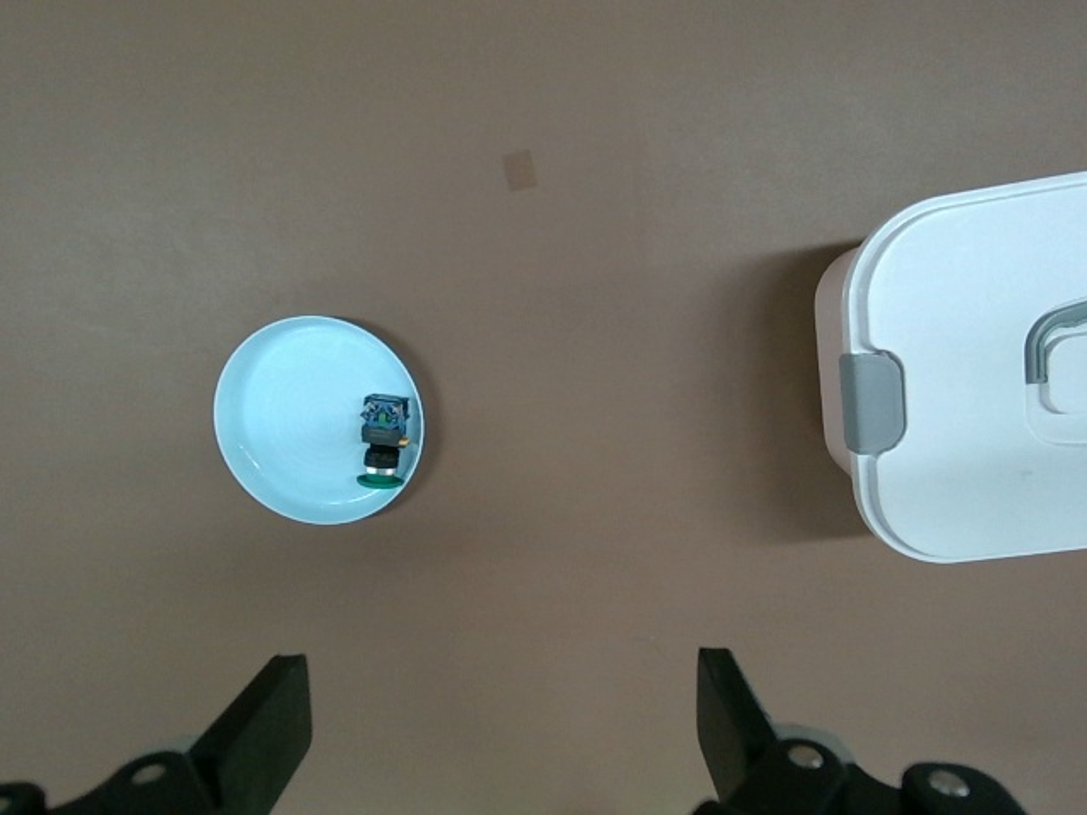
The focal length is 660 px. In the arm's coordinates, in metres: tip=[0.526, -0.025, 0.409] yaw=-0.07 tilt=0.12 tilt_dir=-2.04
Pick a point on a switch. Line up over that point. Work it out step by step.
Switch: at (386, 442)
Spot straight below the gripper: (559, 389)
Gap right in the image ≈ -0.146 m
Gap up in the image ≈ -0.037 m
Image right, in the arm's axes = (cos(yaw), sin(yaw)) = (cos(-0.07), sin(-0.07)) = (0.998, -0.070)
Image up, in the arm's axes = (-sin(yaw), cos(yaw)) = (0.070, 0.998)
Move = gap right × image right + gap up × image up = -0.146 × (0.998, -0.070) + (-0.037) × (0.070, 0.998) = (-0.148, -0.027) m
New position = tip + move = (0.526, -0.025) + (-0.148, -0.027) = (0.378, -0.052) m
Distance to move = √((-0.148)² + (-0.027)²) = 0.150 m
Lined up before the move (within 0.02 m)? 0.150 ≥ 0.02, so no
